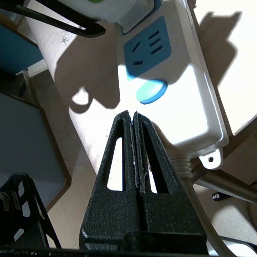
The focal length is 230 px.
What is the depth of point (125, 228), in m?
0.071
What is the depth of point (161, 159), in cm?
9.6
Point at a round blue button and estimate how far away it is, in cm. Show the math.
Location: (152, 91)
Edge pixels: (139, 102), (161, 80)
Size in pixels = sqrt((161 - 139)^2 + (102 - 80)^2) = 31 px
True size: about 1.7 cm
Depth = focal length * true size / size in pixels = 230 * 1.7 / 31 = 12.6 cm
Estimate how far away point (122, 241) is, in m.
0.066
